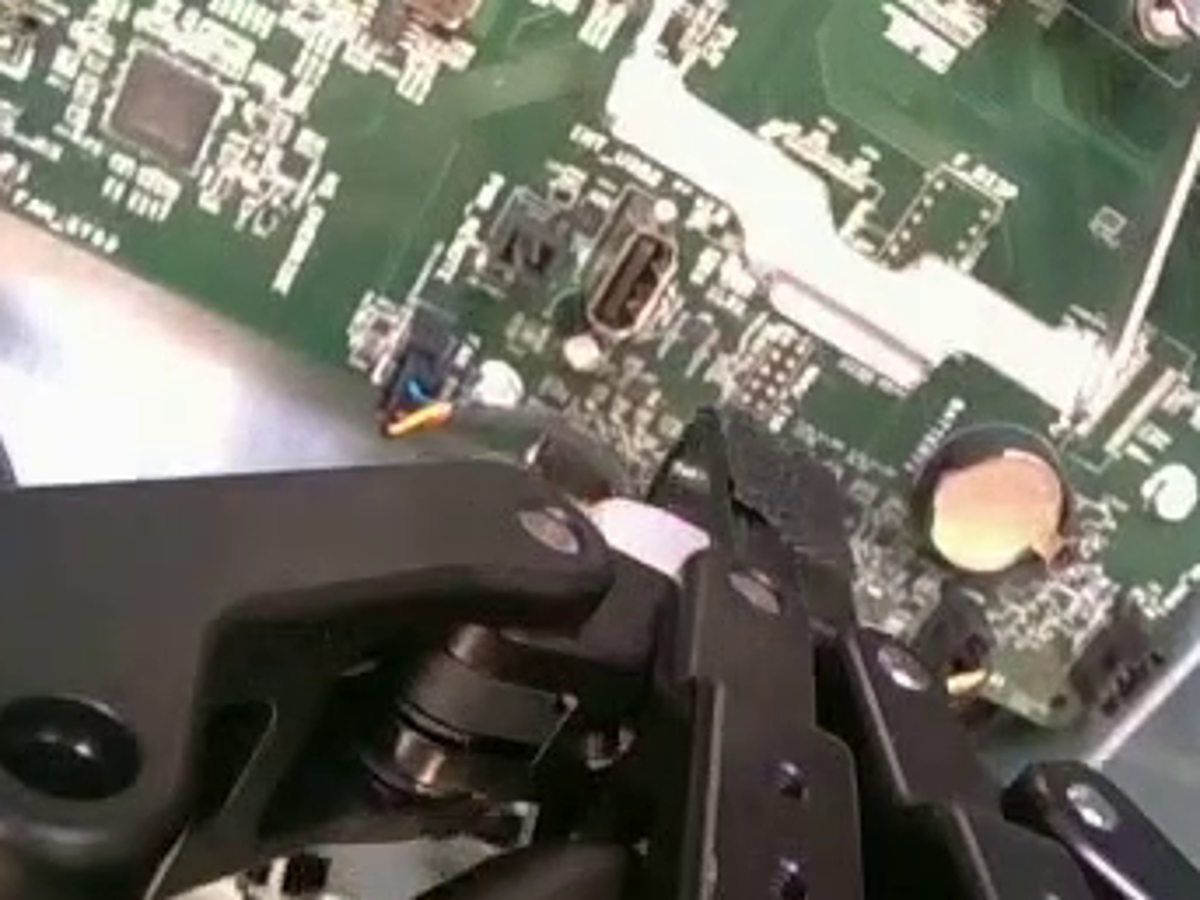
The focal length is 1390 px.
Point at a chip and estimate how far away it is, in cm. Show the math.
Location: (162, 106)
Endpoints: (120, 87), (207, 131)
Size in pixels = sqrt((207 - 120)**2 + (131 - 87)**2) = 97 px
Actual size ~ 1.1 cm
Depth = focal length * actual size / size in pixels = 1390 * 1.1 / 97 = 15.8 cm
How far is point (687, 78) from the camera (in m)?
0.17
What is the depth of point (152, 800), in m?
0.07
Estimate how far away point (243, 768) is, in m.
0.09
